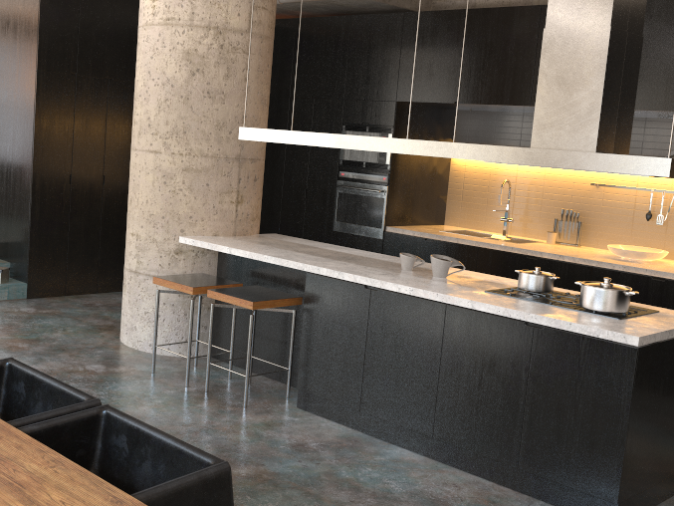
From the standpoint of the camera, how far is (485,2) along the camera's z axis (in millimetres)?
9074

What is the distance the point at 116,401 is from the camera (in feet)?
18.2

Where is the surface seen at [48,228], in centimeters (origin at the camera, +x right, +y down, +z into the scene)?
(-280, -24, 842)

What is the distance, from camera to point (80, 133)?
853 cm

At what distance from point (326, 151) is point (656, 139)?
10.5ft

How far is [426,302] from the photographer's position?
5029mm

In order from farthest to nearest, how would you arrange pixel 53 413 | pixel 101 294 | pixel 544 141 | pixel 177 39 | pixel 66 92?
pixel 101 294 > pixel 66 92 > pixel 177 39 > pixel 544 141 > pixel 53 413

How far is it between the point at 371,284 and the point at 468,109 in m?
4.21

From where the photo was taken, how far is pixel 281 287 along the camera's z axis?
6.29 metres

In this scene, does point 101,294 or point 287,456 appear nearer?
point 287,456

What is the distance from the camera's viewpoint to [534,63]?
24.9 ft

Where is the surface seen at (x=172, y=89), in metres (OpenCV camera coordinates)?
(-1.23, -1.23, 6.54)

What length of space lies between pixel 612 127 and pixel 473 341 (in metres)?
1.35

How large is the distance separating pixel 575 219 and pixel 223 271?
3628mm

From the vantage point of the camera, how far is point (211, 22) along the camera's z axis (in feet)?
21.2

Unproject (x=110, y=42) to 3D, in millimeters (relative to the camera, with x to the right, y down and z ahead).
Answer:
(-2250, -2088, 8626)

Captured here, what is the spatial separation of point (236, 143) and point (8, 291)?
303 centimetres

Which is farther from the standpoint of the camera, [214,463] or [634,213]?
[634,213]

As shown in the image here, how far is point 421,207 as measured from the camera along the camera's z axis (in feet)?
30.0

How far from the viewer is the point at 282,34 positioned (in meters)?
9.60

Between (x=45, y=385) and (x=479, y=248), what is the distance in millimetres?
5244

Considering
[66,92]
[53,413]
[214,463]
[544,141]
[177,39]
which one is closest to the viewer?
[214,463]

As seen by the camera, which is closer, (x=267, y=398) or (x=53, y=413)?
(x=53, y=413)
